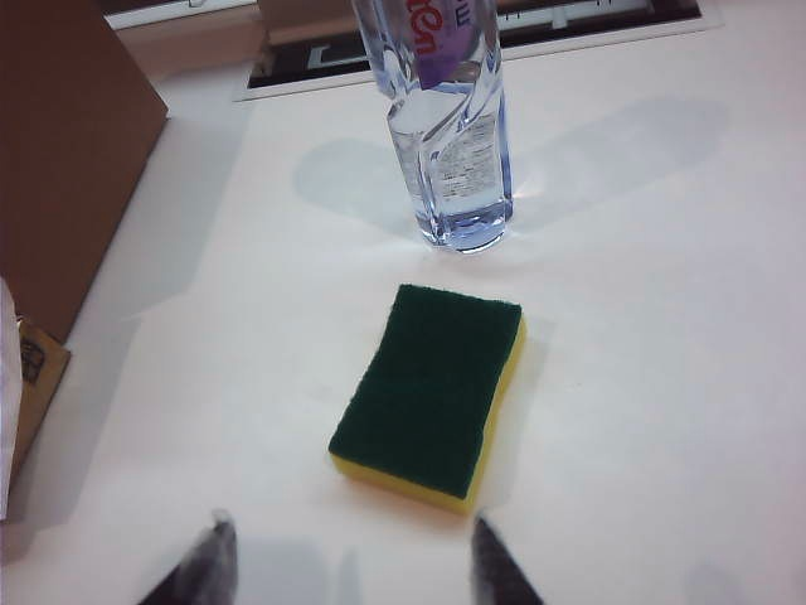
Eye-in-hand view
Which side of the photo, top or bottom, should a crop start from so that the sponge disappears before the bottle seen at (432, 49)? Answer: Bottom.
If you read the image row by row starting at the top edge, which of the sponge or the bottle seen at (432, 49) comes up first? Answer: The bottle.
